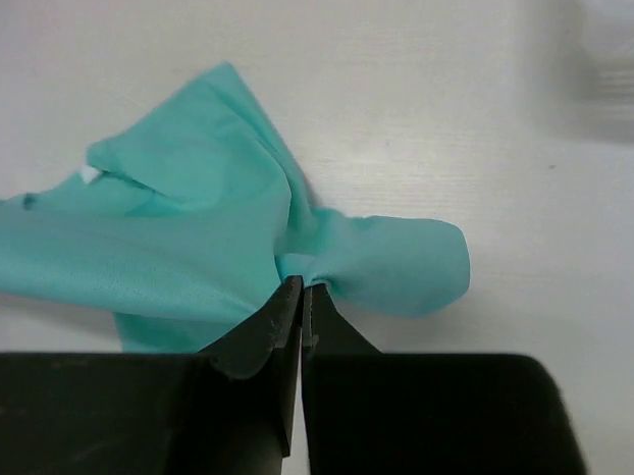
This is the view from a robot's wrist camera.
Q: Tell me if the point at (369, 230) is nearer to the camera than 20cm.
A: nope
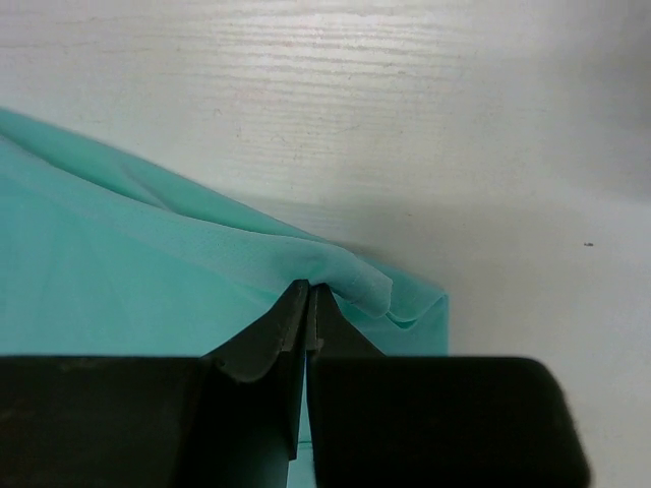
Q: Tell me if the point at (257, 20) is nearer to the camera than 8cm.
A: nope
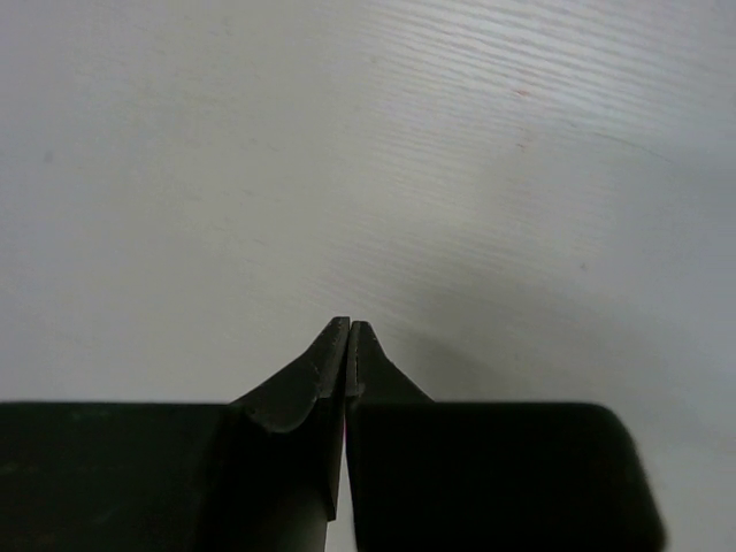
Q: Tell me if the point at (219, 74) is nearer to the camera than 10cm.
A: nope
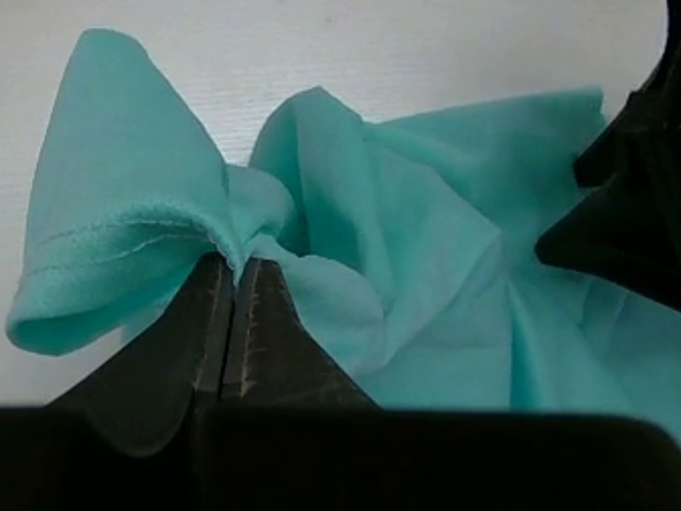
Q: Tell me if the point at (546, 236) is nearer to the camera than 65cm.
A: yep
